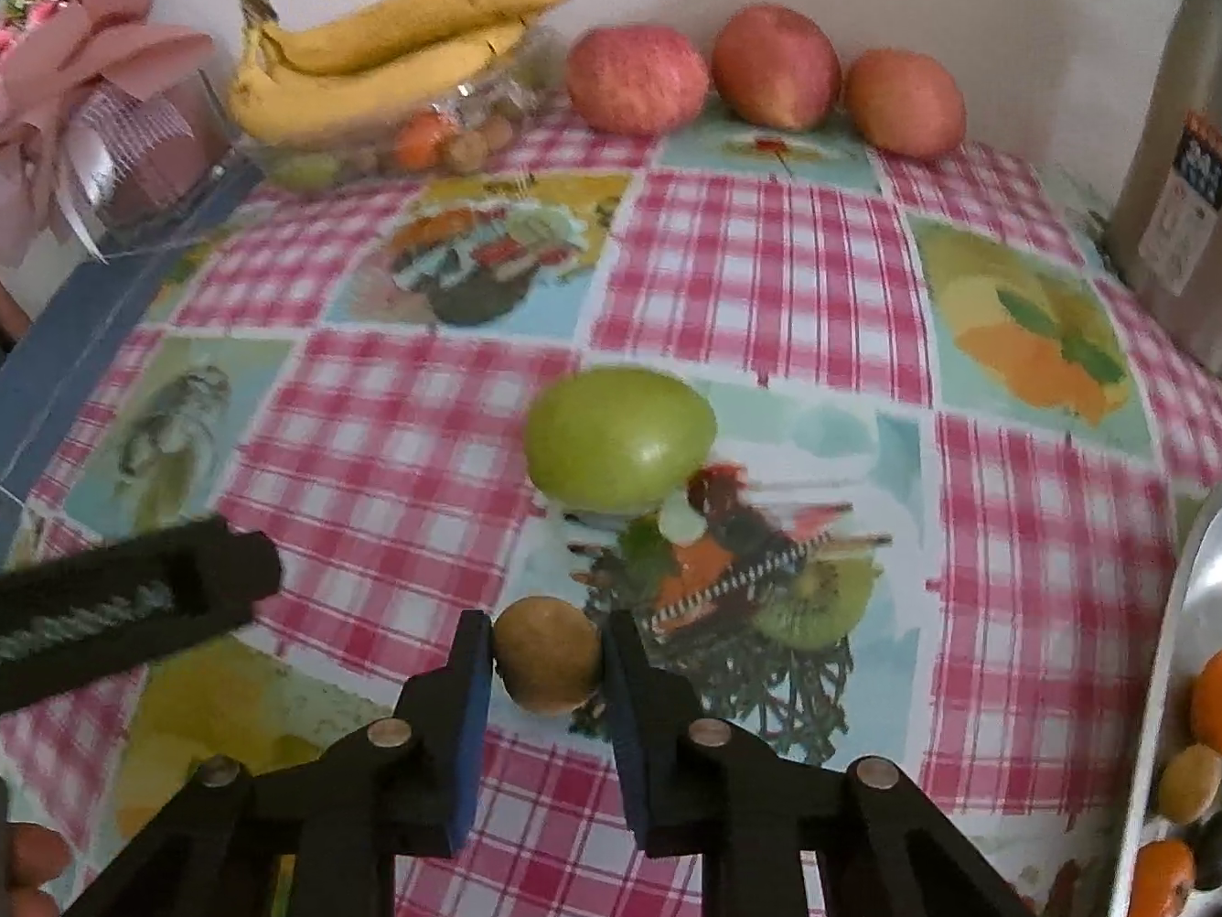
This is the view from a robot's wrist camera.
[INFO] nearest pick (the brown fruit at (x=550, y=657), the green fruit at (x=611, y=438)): the brown fruit
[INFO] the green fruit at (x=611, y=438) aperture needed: 4.8 cm
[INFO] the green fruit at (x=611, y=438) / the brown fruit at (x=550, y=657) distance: 5.5 cm
